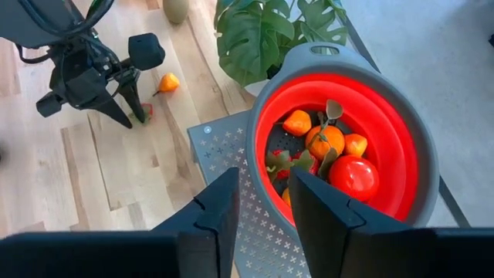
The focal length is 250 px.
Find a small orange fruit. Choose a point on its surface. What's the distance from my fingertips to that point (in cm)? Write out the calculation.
Where the fingertips would meet: pixel (270, 180), depth ≈ 10.9 cm
Small orange fruit: pixel (356, 141), depth ≈ 30.4 cm
Ahead = object depth − fingertip depth = 30.4 − 10.9 = 19.5 cm
Right of the fingertips ≈ 12.3 cm
Down from the fingertips ≈ -1.4 cm
Total distance = √(ahead² + right² + down²) = √(19.5² + 12.3² + (-1.4)²) = 23.1 cm
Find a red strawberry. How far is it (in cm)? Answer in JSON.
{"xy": [282, 174], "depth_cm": 27.5}
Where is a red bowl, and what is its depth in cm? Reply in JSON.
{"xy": [371, 116], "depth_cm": 30.0}
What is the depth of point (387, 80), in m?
0.279
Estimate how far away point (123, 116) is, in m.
0.387
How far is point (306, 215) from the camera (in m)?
0.085
